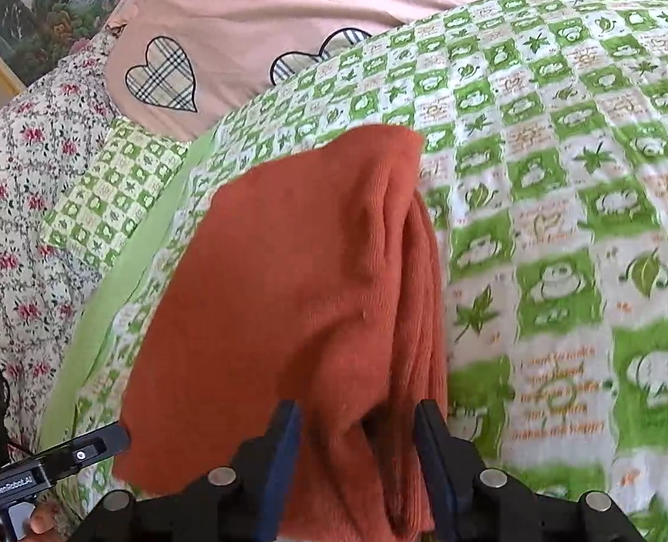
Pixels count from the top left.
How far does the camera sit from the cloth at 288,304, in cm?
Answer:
That's 17.2 cm.
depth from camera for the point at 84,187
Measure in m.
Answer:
0.632 m from the camera.
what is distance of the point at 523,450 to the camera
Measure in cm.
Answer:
10.1 cm.
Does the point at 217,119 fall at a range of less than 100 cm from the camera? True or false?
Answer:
true
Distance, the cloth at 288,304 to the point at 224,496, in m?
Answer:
Estimated: 0.111 m.
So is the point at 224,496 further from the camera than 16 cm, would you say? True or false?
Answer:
false
